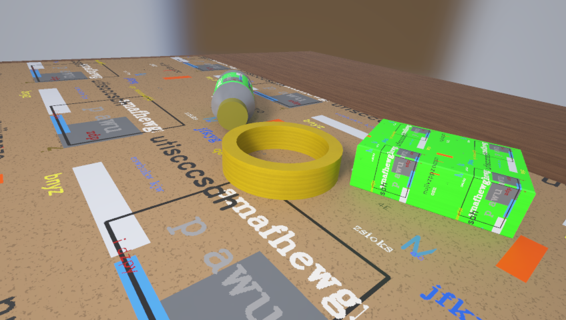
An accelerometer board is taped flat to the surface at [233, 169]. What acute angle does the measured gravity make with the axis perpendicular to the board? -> approximately 90 deg
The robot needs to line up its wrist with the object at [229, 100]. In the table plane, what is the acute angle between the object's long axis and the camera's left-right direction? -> approximately 83 deg
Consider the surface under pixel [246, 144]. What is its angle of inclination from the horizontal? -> approximately 90 deg
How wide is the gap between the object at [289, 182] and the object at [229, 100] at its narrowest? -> approximately 0.018 m
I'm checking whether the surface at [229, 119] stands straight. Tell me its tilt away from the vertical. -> approximately 0 deg
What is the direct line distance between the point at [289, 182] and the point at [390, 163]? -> approximately 0.075 m
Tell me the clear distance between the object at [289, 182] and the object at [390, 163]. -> approximately 0.010 m
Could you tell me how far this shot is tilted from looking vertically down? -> approximately 63 deg
